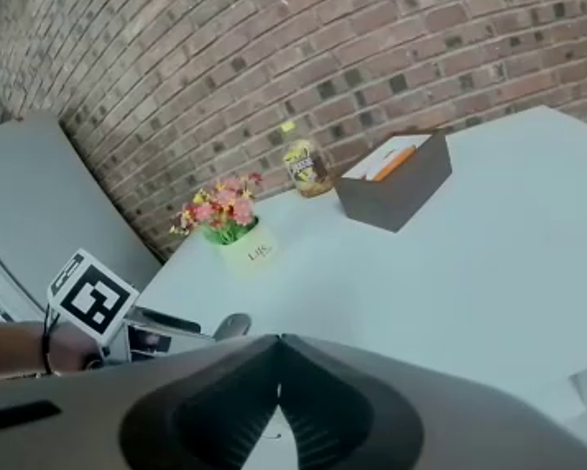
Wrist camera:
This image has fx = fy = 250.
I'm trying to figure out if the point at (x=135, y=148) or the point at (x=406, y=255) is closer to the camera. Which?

the point at (x=406, y=255)

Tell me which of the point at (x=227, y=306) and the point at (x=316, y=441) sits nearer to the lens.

the point at (x=316, y=441)

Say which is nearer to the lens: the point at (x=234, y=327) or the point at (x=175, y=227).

the point at (x=234, y=327)

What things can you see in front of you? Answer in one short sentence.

I see a pot of flowers, a bottle and a dark box on a white table by a brick wall, plus an arm near a cube-shaped black-and-white marker and part of my gripper.

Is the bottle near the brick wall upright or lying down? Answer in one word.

Upright

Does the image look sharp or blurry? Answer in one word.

Blurry

